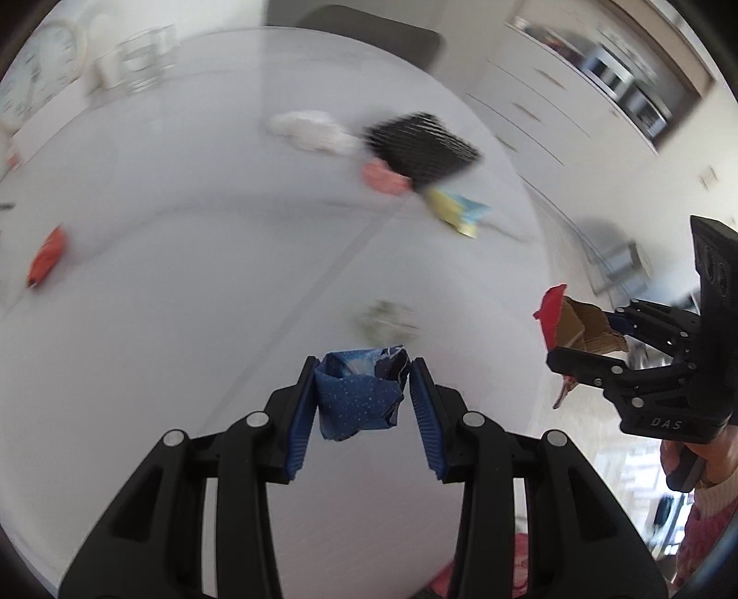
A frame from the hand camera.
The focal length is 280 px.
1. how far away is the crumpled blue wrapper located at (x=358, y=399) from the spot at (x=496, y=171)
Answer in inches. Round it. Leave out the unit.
16
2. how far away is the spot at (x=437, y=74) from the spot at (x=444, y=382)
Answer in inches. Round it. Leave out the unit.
79
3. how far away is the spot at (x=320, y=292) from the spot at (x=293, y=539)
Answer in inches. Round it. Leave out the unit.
8
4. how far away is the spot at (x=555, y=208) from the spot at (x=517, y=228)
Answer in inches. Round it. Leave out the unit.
74
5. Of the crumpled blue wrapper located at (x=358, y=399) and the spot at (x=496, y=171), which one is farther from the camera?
spot at (x=496, y=171)
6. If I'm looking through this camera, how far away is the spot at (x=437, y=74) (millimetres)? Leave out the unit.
1388
